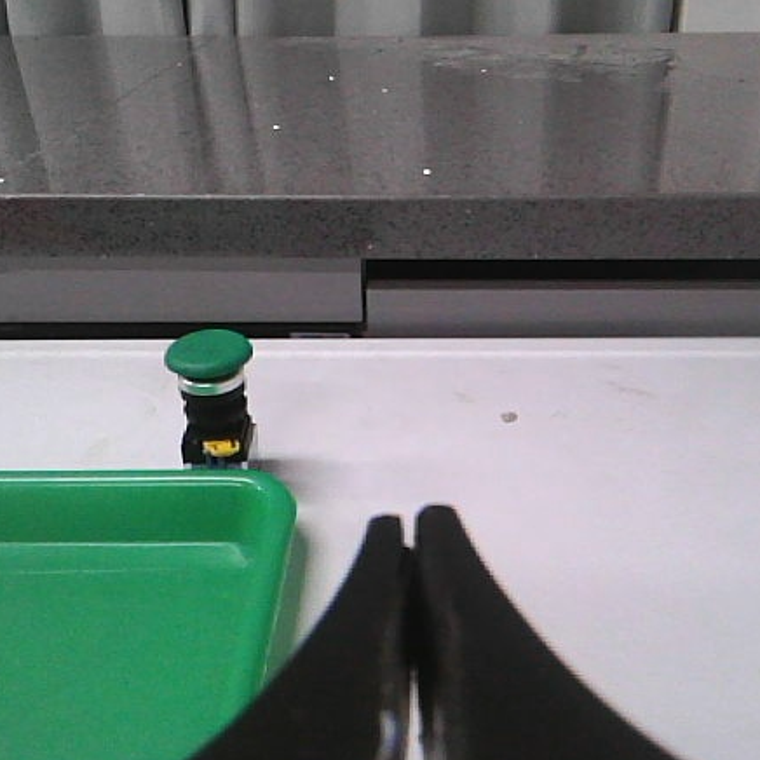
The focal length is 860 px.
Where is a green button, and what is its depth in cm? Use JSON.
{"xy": [210, 352], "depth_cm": 38.2}
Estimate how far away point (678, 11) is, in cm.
105.9
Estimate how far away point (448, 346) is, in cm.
54.9
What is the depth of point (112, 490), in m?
0.383
